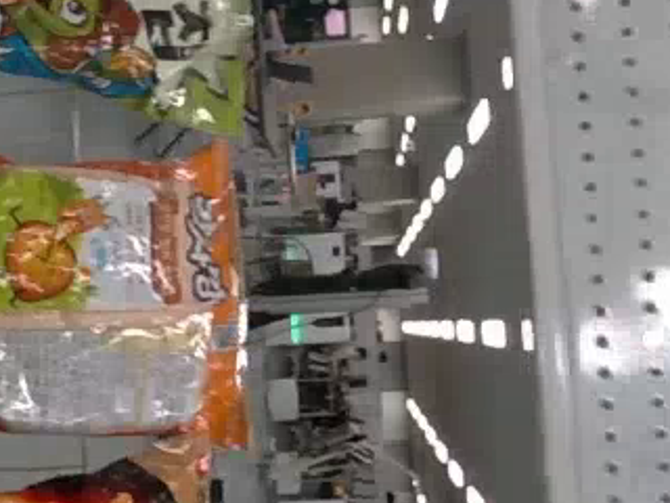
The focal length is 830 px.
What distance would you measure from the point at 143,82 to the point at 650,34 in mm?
262

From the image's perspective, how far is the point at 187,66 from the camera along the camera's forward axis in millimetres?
437

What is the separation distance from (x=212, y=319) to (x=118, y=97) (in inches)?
4.99

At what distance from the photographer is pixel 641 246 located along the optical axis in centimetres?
43.8

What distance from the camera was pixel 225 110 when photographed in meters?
0.46

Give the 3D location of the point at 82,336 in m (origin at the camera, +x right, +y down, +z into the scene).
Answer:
(-0.120, 0.041, 0.383)

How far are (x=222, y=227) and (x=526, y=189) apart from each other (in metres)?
0.16

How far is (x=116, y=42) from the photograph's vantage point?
40.4cm

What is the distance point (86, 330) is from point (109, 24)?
152 millimetres

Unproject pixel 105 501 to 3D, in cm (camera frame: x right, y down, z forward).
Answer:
(-10.7, 11.8, 37.5)

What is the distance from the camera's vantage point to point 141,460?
40.3 centimetres

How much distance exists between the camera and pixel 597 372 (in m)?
0.43

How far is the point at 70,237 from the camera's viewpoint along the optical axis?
377 mm

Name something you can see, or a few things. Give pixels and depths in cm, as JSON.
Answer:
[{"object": "orange bag", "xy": [9, 254], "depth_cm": 36.0}]

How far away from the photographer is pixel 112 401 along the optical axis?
1.291 ft
